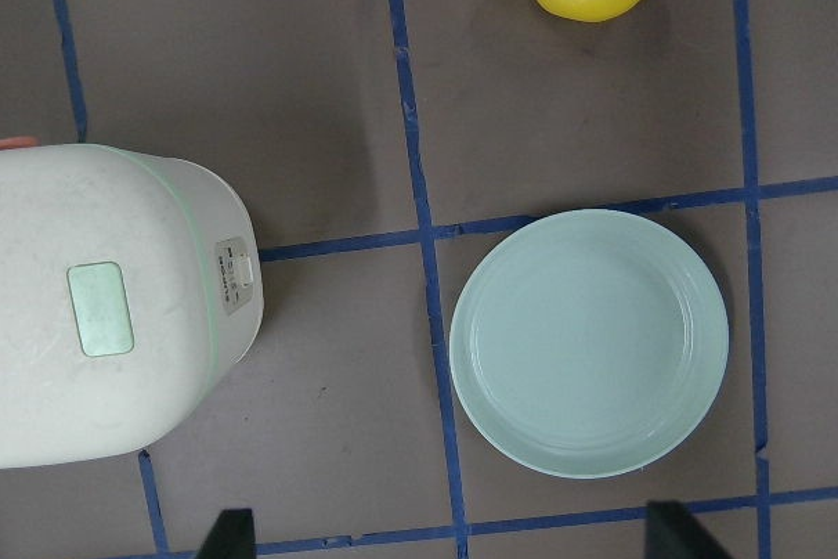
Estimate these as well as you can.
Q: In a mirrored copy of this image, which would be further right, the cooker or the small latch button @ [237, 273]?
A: the cooker
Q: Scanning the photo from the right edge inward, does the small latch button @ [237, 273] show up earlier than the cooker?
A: yes
